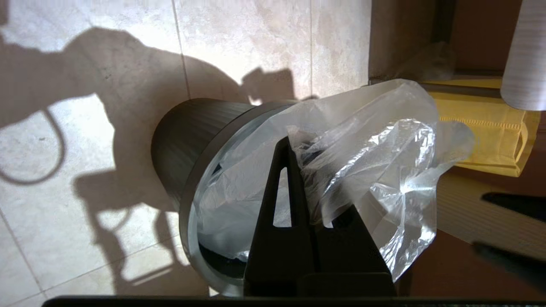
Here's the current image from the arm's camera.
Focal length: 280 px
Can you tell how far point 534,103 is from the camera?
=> roughly 18.1 in
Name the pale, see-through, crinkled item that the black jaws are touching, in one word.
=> Bag
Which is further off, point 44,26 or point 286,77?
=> point 286,77
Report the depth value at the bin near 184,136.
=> roughly 15.3 in
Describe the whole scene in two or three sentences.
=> A dark gripper reaches down to a clear plastic bag at the mouth of a round, greyish bin on a pale tiled floor. Dark shadows fall across the tiles on the left. A yellow object and a white one can be seen on the right.
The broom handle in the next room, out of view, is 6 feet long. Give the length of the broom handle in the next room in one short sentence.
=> The broom handle is 6 feet long.
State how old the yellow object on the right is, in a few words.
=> Can't tell from the photo.
